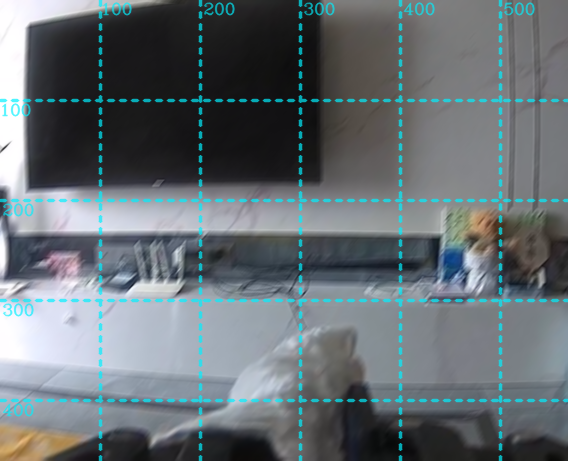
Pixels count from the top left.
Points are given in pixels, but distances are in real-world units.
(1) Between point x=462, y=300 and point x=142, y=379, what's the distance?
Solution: 1.14 m
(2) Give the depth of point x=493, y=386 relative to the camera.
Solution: 1.71 m
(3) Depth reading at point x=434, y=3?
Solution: 1.81 m
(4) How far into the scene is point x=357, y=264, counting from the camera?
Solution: 2.01 m
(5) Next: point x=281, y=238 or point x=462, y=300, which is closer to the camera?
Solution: point x=462, y=300
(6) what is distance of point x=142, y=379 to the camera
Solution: 1.85 m
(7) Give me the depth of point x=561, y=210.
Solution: 1.86 m
